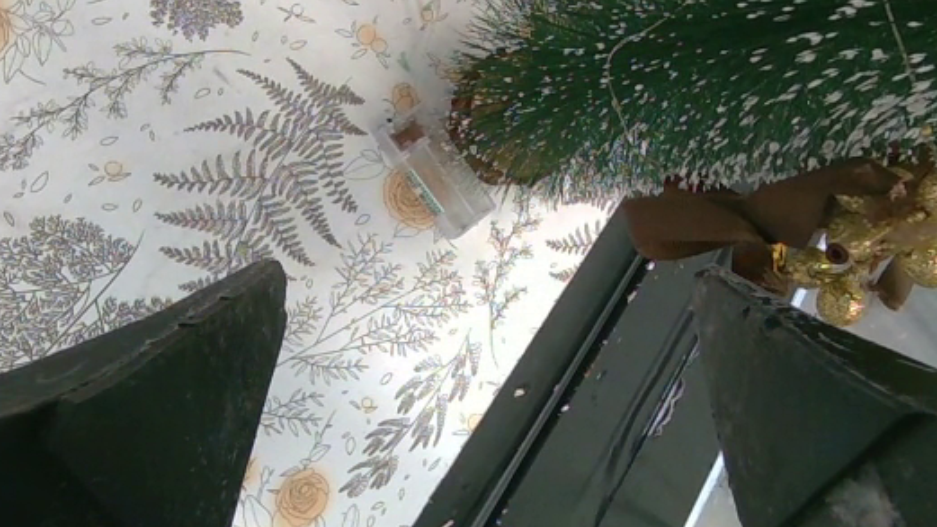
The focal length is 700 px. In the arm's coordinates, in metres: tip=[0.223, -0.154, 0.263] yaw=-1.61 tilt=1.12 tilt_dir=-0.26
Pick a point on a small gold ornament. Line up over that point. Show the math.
Small gold ornament: at (840, 304)
Spot straight below the gripper: (288, 313)
Error right in the image ≈ 0.120 m
Error up in the image ≈ -0.001 m
Image right, in the arm's axes = (cos(yaw), sin(yaw)) = (cos(-1.61), sin(-1.61)) = (-0.039, -0.999)
Image up, in the arm's axes = (-sin(yaw), cos(yaw)) = (0.999, -0.039)
Move = error right × image right + error up × image up = 0.120 × (-0.039, -0.999) + (-0.001) × (0.999, -0.039) = (-0.006, -0.120) m
New position = tip + move = (0.223, -0.154) + (-0.006, -0.120) = (0.217, -0.274) m
Length of the move = √((-0.006)² + (-0.120)²) = 0.120 m
Lined up before moving (within 0.02 m)? 0.120 ≥ 0.02, so no
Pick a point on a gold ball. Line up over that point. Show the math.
Gold ball: at (932, 263)
Spot straight below the gripper: (288, 313)
Error right in the image ≈ 0.116 m
Error up in the image ≈ 0.009 m
Image right, in the arm's axes = (cos(yaw), sin(yaw)) = (cos(-1.61), sin(-1.61)) = (-0.039, -0.999)
Image up, in the arm's axes = (-sin(yaw), cos(yaw)) = (0.999, -0.039)
Move = error right × image right + error up × image up = 0.116 × (-0.039, -0.999) + 0.009 × (0.999, -0.039) = (0.004, -0.116) m
New position = tip + move = (0.223, -0.154) + (0.004, -0.116) = (0.227, -0.270) m
Length of the move = √(0.004² + (-0.116)²) = 0.116 m
Lined up before moving (within 0.02 m)? 0.116 ≥ 0.02, so no
